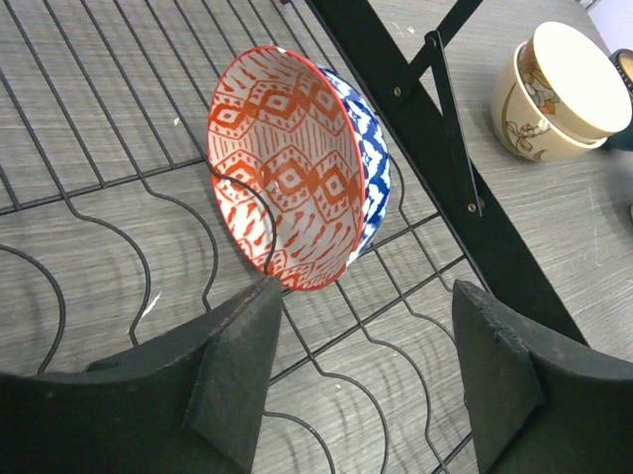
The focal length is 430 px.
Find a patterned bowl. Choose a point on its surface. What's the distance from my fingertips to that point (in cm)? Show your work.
Where the fingertips would meet: at (365, 291), depth: about 14.9 cm
Patterned bowl: at (290, 168), depth: about 25.1 cm
Ahead = object depth - fingertip depth = 25.1 - 14.9 = 10.2 cm
Right of the fingertips: about -4.6 cm
Down from the fingertips: about -6.0 cm
Distance = sqrt(ahead^2 + right^2 + down^2) = sqrt(10.2^2 + (-4.6)^2 + (-6.0)^2) = 12.7 cm
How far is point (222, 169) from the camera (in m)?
0.245
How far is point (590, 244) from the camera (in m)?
0.426
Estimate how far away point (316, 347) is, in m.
0.252
